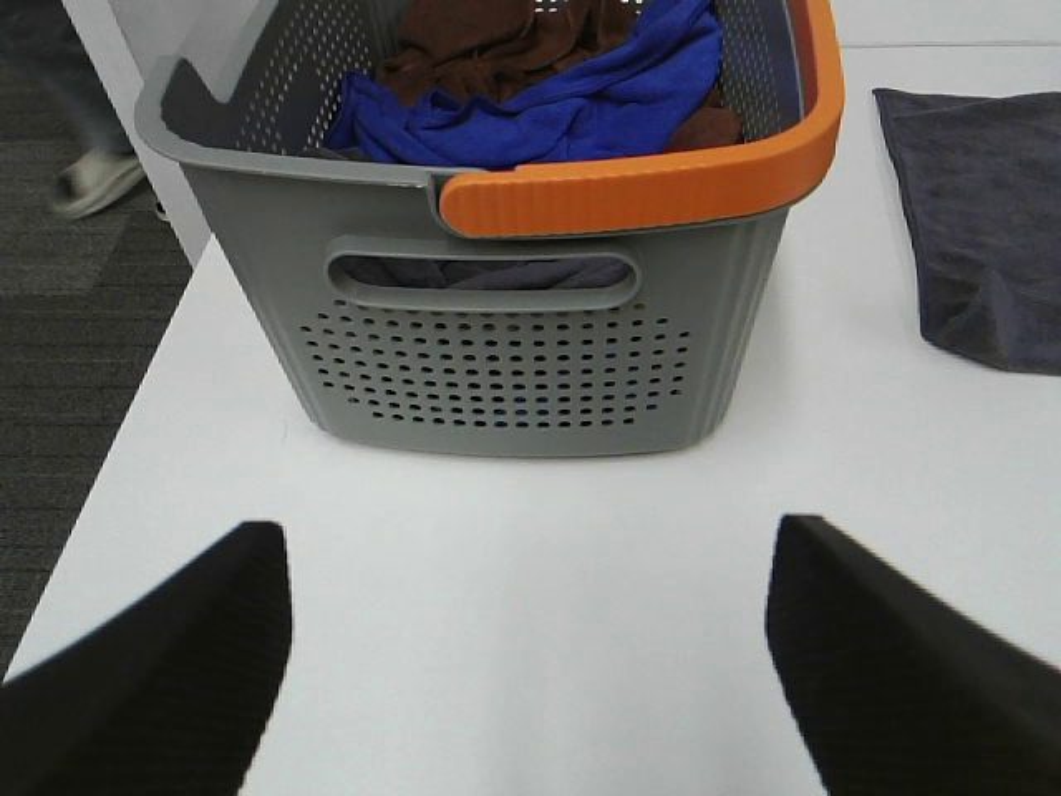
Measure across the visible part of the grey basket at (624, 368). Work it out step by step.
Actual size ≈ 28.7 cm
Edges: (143, 93), (725, 411)
Size in the image = √((725 − 143)² + (411 − 93)²) = 663 px
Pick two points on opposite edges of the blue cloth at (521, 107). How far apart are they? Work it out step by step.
Actual size ≈ 23.4 cm
Edges: (358, 147), (719, 61)
Size in the image = √((719 − 358)² + (147 − 61)²) = 371 px
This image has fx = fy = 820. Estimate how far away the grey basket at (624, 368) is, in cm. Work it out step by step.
Distance = focal length × actual size ÷ size in the image = 820 × 28.7 ÷ 663 = 35.5 cm
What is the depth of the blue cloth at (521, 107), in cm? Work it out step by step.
Distance = focal length × actual size ÷ size in the image = 820 × 23.4 ÷ 371 = 51.7 cm
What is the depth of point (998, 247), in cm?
51.0
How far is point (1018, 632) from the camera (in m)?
0.355
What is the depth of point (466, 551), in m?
0.392
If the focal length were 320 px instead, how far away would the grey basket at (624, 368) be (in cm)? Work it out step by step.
Distance = focal length × actual size ÷ size in the image = 320 × 28.7 ÷ 663 = 13.9 cm
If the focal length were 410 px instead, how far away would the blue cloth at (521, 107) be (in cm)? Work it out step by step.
Distance = focal length × actual size ÷ size in the image = 410 × 23.4 ÷ 371 = 25.9 cm
